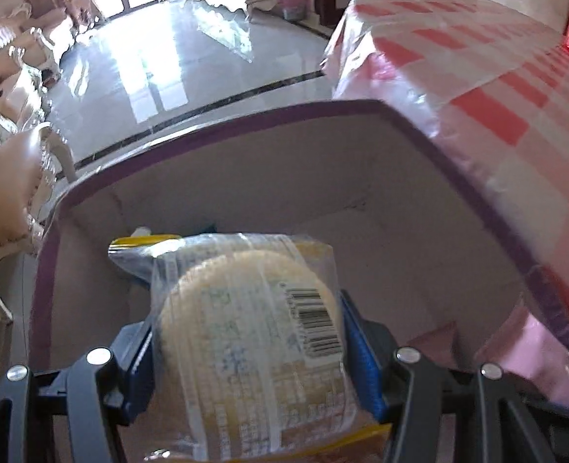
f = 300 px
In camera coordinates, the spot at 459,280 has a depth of 0.186 m.
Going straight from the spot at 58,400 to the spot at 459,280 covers 0.225 m.
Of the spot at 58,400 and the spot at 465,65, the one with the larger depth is the spot at 465,65.
